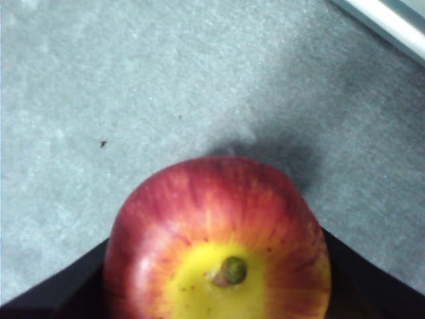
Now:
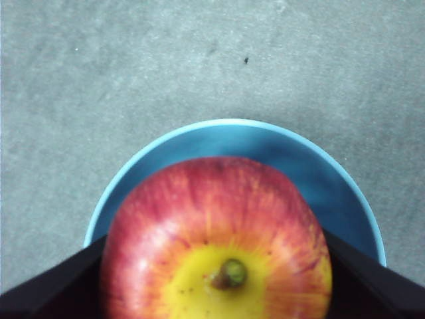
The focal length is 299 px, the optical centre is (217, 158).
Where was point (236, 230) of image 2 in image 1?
moved
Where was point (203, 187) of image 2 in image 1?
moved
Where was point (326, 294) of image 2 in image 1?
on the gripper
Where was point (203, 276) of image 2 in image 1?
moved
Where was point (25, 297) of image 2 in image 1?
on the gripper
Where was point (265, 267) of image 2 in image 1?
moved
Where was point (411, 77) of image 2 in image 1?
out of view
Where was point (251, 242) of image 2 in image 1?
moved
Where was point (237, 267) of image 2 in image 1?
moved
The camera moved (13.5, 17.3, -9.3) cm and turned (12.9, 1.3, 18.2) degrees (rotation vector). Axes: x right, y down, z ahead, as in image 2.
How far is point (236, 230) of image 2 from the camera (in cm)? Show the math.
Match in image 1: it moved, so can't triangulate
Depth ≈ 7.3 cm
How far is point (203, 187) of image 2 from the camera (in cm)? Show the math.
Match in image 1: it moved, so can't triangulate
Depth ≈ 7.8 cm
